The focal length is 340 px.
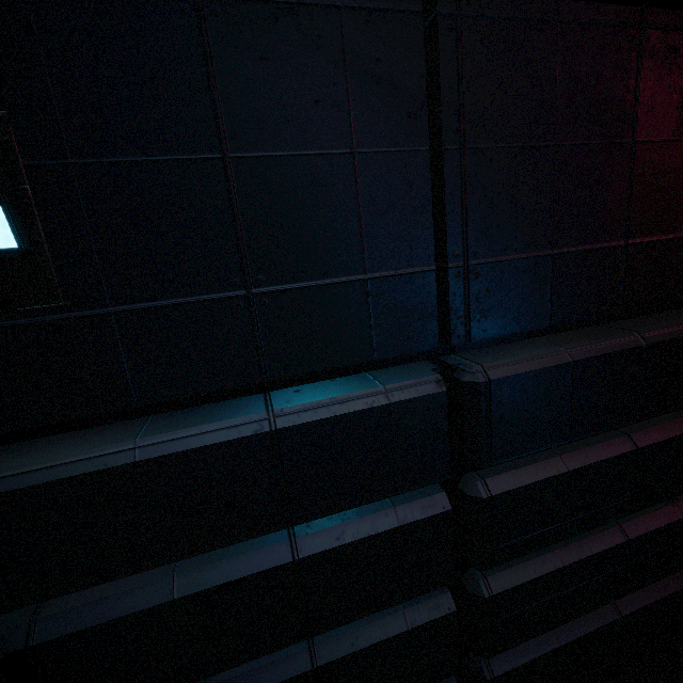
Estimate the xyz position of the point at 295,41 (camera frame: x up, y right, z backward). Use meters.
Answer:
(1.65, -0.25, -1.87)

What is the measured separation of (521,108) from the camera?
2307 millimetres

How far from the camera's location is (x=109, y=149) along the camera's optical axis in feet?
5.71

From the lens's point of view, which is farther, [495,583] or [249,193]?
[495,583]

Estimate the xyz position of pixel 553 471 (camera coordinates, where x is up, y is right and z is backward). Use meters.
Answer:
(-1.06, 1.73, -2.78)

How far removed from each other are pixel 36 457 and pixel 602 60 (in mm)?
4388

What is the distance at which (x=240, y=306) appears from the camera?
6.76ft

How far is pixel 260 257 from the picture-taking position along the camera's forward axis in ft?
6.68

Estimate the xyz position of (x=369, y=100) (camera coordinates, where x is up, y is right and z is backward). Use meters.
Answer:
(1.43, 0.17, -2.04)

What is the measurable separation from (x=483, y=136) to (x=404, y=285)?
3.65 feet

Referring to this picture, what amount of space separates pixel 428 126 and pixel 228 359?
80.5 inches

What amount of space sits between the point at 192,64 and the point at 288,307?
1351mm

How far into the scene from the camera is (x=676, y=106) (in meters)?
2.65

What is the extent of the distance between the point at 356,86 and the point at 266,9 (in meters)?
0.59

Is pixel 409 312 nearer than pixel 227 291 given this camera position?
No

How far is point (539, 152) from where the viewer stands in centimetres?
241

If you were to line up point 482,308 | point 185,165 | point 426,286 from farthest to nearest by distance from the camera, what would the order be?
point 482,308
point 426,286
point 185,165

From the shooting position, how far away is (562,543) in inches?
123

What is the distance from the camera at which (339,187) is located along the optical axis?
2084mm

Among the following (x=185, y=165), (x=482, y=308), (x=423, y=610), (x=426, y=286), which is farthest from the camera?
(x=423, y=610)

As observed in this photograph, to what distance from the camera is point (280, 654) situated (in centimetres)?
250

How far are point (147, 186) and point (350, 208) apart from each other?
1129 millimetres
